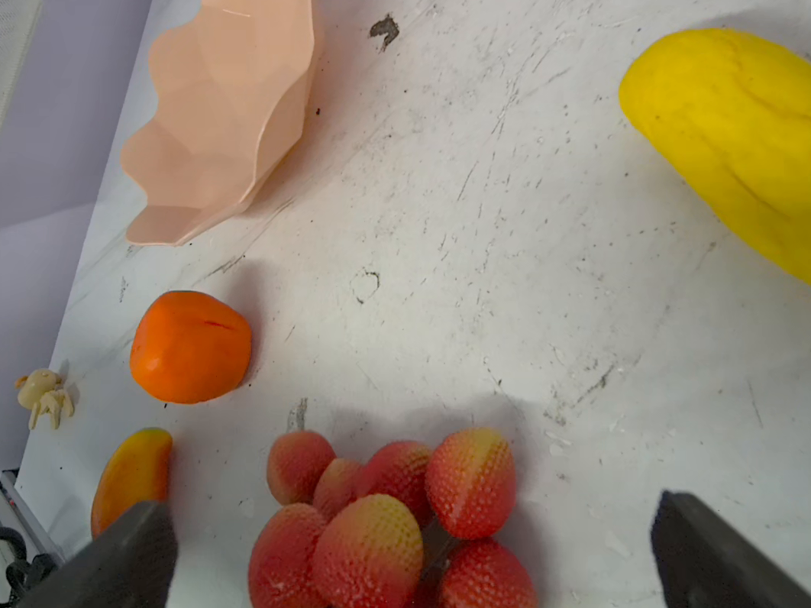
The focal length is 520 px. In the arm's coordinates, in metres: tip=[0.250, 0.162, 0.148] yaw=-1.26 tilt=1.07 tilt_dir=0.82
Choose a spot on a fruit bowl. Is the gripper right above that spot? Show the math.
Fruit bowl: pixel (231, 66)
Going straight down, the gripper lands at: (649, 491)
Offset right in the image ≈ -0.295 m
Offset up in the image ≈ 0.320 m
Image right, in the arm's axes = (cos(yaw), sin(yaw)) = (cos(-1.26), sin(-1.26)) = (0.306, -0.952)
Image up, in the arm's axes = (-sin(yaw), cos(yaw)) = (0.952, 0.306)
Move = offset right × image right + offset up × image up = -0.295 × (0.306, -0.952) + 0.320 × (0.952, 0.306) = (0.214, 0.379) m
Target = tip + move = (0.250, 0.162) + (0.214, 0.379) = (0.464, 0.541) m
Distance to move = √(0.214² + 0.379²) = 0.435 m
Lined up (within 0.02 m)? 0.435 ≥ 0.02, so no
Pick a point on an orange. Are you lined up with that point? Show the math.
Orange: pixel (195, 341)
Going straight down, the gripper lands at: (649, 491)
Offset right in the image ≈ -0.249 m
Offset up in the image ≈ 0.079 m
Image right, in the arm's axes = (cos(yaw), sin(yaw)) = (cos(-1.26), sin(-1.26)) = (0.306, -0.952)
Image up, in the arm's axes = (-sin(yaw), cos(yaw)) = (0.952, 0.306)
Move = offset right × image right + offset up × image up = -0.249 × (0.306, -0.952) + 0.079 × (0.952, 0.306) = (-0.001, 0.261) m
Target = tip + move = (0.250, 0.162) + (-0.001, 0.261) = (0.249, 0.423) m
Distance to move = √((-0.001)² + 0.261²) = 0.261 m
Lined up (within 0.02 m)? 0.261 ≥ 0.02, so no
